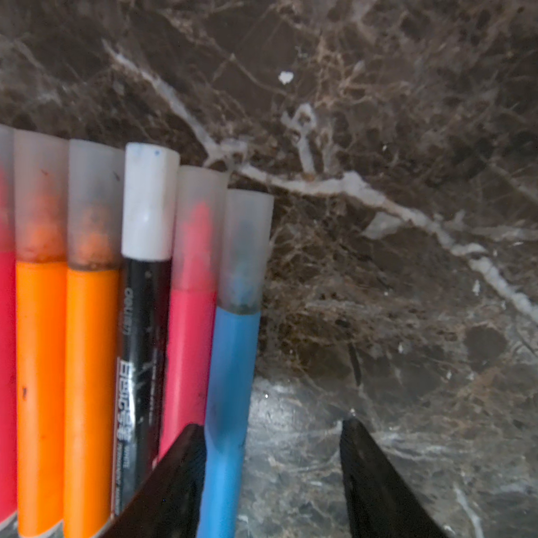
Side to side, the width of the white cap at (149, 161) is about 16 mm.
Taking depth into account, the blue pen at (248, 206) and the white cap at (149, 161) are 31 mm apart.
